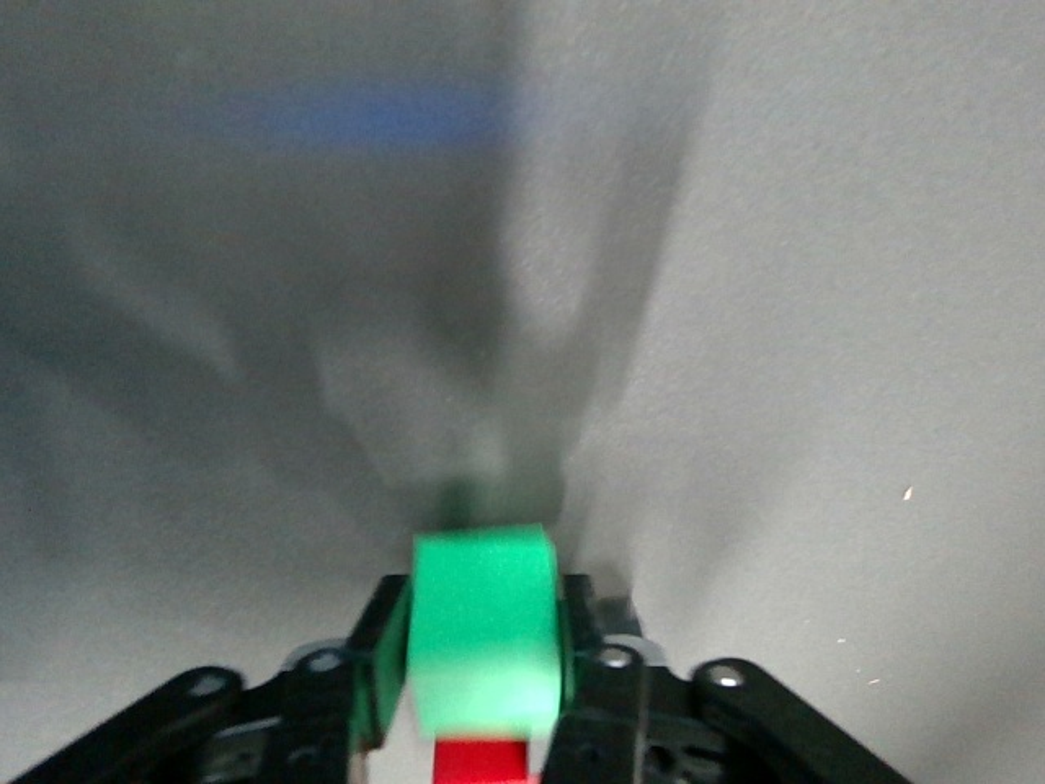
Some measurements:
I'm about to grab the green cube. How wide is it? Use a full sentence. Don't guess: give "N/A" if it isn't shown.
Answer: The physical width of the green cube comes out to 32 millimetres.
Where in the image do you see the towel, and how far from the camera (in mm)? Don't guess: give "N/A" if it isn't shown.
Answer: N/A
